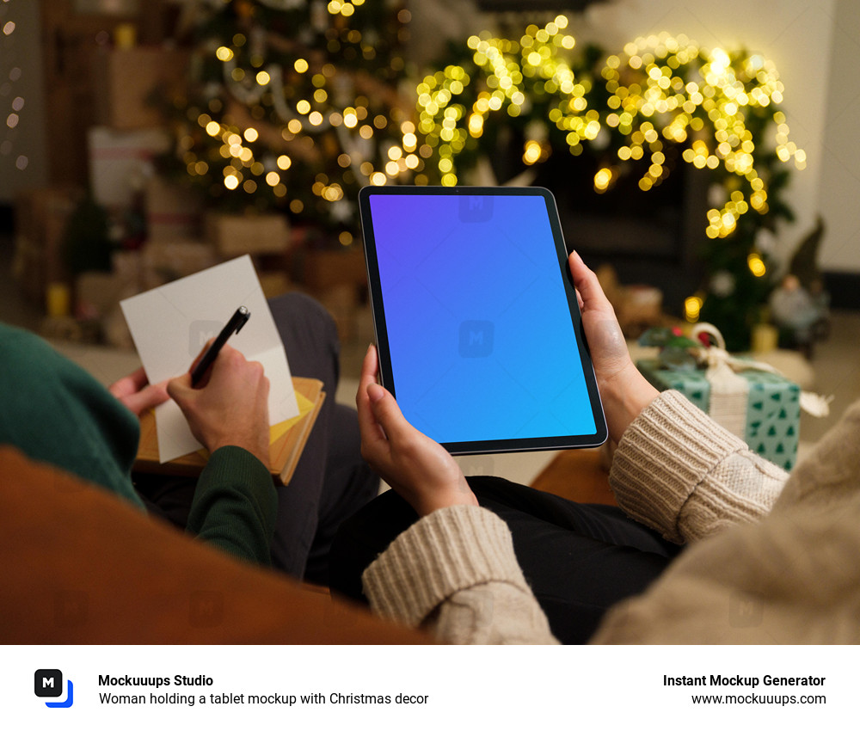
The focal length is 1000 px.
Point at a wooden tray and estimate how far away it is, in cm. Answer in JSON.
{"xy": [277, 448], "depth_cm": 94.8}
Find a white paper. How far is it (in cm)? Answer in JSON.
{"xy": [188, 332], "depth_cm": 94.2}
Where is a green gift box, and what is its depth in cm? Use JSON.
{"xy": [760, 407], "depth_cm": 123.0}
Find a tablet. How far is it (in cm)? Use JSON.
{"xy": [480, 317], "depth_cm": 84.8}
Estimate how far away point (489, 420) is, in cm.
83.0
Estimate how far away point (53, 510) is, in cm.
57.2
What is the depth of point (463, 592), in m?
0.681
